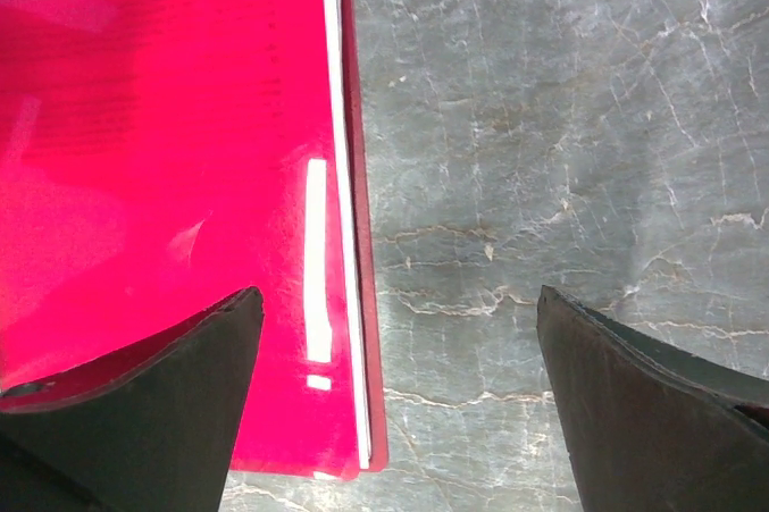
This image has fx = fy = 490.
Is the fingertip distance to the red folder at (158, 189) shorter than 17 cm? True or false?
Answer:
True.
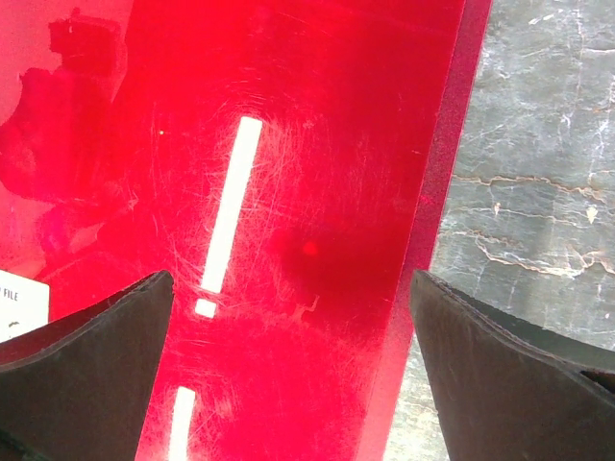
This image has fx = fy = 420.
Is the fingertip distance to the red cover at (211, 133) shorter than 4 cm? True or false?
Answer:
False.
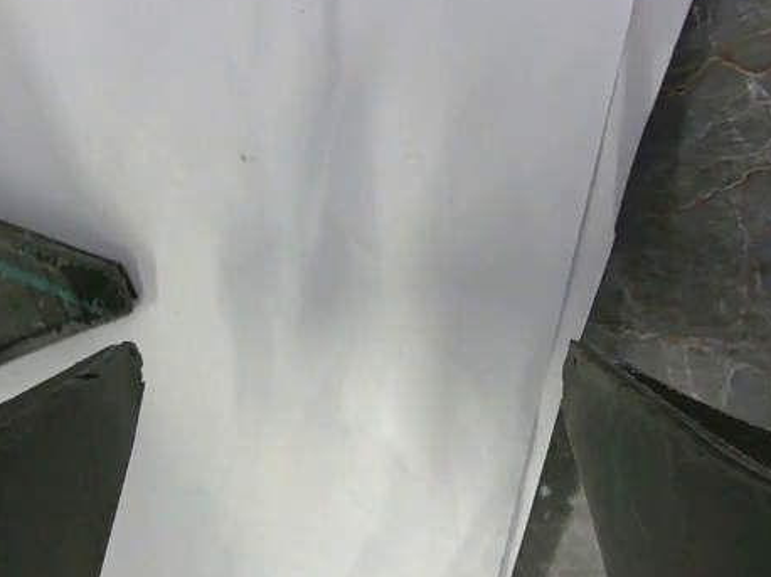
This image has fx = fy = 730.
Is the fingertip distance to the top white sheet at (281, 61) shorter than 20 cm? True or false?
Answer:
True.
